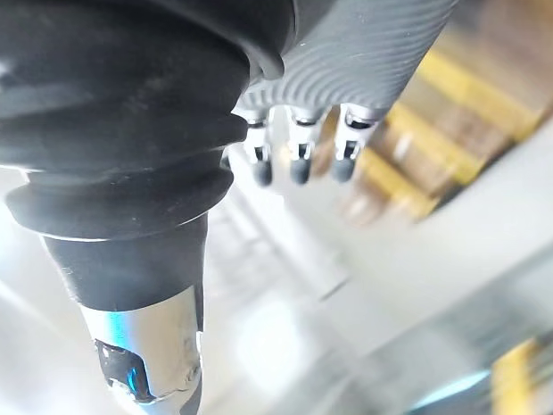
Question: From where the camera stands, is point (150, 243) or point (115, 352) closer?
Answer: point (150, 243)

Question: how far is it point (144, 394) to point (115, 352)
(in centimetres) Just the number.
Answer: 1.7

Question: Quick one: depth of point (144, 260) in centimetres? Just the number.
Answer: 6.7

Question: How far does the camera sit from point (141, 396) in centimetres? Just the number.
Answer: 8.5

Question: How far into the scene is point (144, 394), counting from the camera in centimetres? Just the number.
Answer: 8.4

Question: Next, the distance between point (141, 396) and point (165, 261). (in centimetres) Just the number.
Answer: 5.2

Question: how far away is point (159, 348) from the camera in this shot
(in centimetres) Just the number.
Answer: 7.9

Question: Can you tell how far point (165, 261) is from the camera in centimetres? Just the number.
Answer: 7.0

